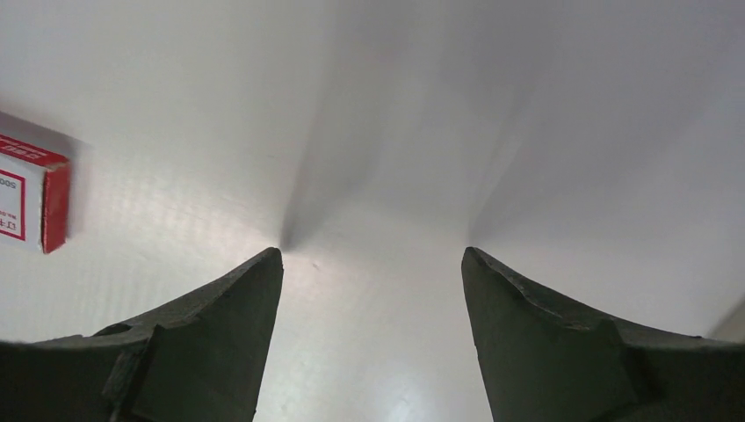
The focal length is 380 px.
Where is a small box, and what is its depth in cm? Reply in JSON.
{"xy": [34, 169], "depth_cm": 13.0}
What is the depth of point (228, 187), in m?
0.145
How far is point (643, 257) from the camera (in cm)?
16.1
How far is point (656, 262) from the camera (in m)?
0.162
